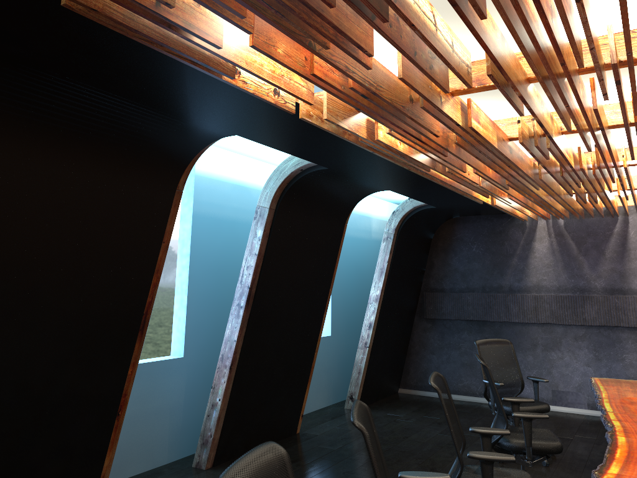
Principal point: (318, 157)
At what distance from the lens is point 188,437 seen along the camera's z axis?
6.05 metres

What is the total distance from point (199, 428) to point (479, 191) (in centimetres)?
420

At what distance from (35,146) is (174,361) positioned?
11.0 feet

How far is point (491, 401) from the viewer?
6.16 meters

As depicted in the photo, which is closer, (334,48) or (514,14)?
(514,14)

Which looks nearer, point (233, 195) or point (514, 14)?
point (514, 14)

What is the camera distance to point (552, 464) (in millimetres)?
5856

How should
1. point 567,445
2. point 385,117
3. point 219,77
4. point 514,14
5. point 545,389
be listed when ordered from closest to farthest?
1. point 514,14
2. point 219,77
3. point 385,117
4. point 567,445
5. point 545,389

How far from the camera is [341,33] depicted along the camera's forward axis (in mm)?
2334

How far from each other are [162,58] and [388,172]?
3376 millimetres

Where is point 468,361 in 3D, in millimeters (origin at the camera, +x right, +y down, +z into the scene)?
(2519, 3436, 9185)

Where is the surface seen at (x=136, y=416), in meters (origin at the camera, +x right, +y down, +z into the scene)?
(-1.83, 2.61, 5.50)

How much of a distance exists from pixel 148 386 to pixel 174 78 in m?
3.86

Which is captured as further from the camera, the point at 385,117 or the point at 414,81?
the point at 385,117

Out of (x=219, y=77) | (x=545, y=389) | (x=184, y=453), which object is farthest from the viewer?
(x=545, y=389)

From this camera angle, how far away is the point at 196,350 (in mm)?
6304

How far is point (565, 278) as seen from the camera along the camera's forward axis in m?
8.67

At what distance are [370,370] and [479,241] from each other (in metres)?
2.90

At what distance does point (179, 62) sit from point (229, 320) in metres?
3.59

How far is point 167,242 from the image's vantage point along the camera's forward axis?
4.70 m

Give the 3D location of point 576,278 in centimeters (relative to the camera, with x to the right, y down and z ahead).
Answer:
(407, 191, 858)

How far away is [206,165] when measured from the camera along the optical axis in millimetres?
6779

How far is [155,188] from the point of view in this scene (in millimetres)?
4474
